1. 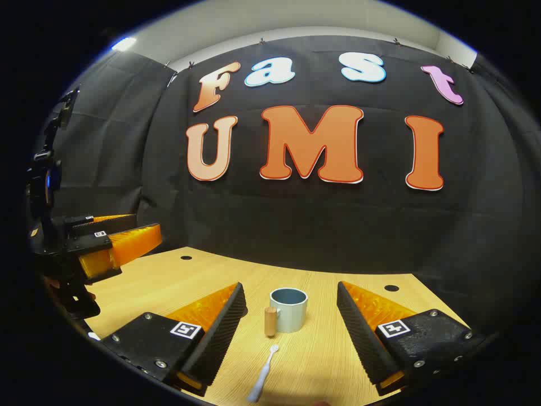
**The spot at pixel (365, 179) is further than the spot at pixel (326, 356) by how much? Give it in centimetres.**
about 39.4 cm

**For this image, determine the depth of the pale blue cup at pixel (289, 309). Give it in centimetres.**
about 30.1 cm

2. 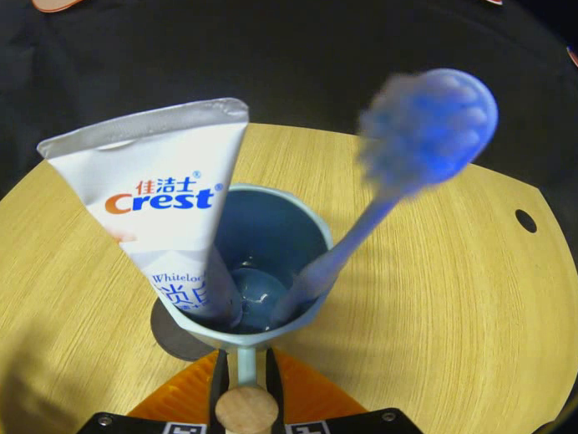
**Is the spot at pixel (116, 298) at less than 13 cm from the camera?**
no

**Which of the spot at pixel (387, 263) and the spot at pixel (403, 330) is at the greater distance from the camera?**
the spot at pixel (387, 263)

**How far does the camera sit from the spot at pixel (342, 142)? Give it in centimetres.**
about 41.5 cm

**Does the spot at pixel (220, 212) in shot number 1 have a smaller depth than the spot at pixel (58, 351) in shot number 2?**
no

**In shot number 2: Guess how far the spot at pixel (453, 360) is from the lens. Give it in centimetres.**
about 17.1 cm

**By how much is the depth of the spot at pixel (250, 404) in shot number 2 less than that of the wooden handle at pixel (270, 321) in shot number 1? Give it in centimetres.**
21.4 cm

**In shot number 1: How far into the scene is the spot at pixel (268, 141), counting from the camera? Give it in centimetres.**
about 72.2 cm

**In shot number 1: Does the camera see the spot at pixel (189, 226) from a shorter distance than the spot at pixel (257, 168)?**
no

